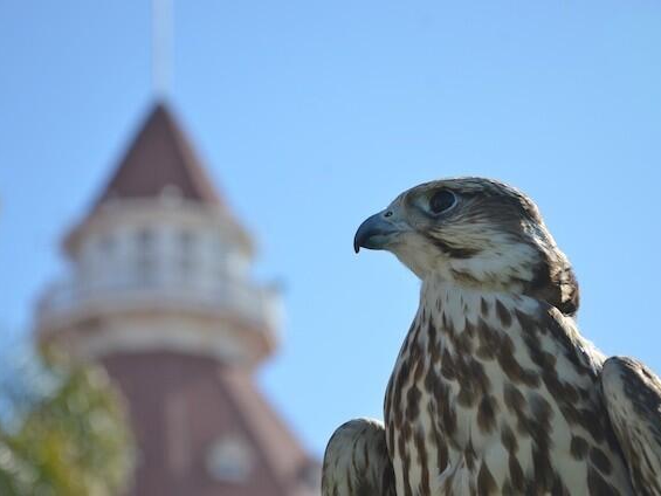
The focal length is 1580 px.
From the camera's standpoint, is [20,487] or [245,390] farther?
[245,390]

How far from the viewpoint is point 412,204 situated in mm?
3535

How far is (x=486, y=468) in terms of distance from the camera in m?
3.16

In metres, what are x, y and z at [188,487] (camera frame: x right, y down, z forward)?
(-3.37, 5.69, 37.66)

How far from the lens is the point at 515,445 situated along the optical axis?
315cm

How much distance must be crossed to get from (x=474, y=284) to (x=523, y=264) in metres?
0.11

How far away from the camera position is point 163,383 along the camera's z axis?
3900cm

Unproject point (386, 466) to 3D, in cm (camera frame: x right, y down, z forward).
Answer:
(13, 49, 357)

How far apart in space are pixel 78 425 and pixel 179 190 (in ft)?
83.8

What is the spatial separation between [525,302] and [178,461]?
115 feet

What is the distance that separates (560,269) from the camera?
11.1ft

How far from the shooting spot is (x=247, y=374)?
135 feet

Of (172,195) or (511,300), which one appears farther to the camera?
(172,195)

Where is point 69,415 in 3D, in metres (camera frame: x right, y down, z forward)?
(-2.58, 1.66, 15.66)

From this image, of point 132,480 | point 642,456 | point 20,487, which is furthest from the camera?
point 132,480

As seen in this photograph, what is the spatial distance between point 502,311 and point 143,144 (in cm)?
3849

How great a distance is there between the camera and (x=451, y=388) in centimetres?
324

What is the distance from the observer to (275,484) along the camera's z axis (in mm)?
38220

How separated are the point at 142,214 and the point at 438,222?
121 ft

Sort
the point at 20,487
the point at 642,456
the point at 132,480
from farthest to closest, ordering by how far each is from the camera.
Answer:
the point at 132,480 → the point at 20,487 → the point at 642,456

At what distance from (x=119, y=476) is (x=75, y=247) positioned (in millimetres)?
25035

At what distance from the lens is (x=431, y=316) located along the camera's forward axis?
3.36 metres

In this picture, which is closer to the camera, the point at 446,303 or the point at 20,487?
the point at 446,303
